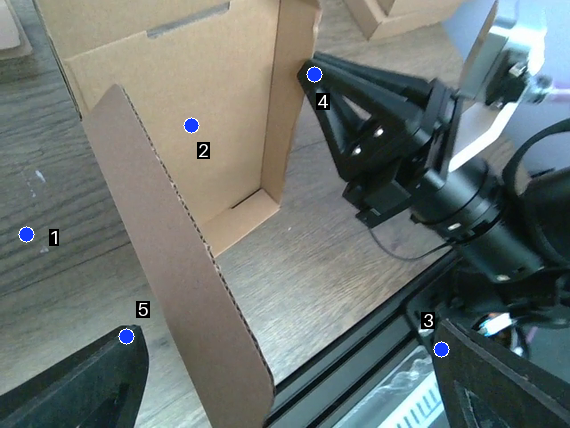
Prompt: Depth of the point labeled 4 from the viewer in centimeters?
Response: 21.6 centimeters

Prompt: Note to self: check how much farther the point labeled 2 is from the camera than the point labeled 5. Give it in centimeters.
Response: 13.6 centimeters

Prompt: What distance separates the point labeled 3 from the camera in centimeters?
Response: 9.0 centimeters

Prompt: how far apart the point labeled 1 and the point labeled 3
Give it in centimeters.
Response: 31.3 centimeters

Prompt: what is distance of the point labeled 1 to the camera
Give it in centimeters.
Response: 27.7 centimeters

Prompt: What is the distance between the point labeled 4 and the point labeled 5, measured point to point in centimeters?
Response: 18.6 centimeters

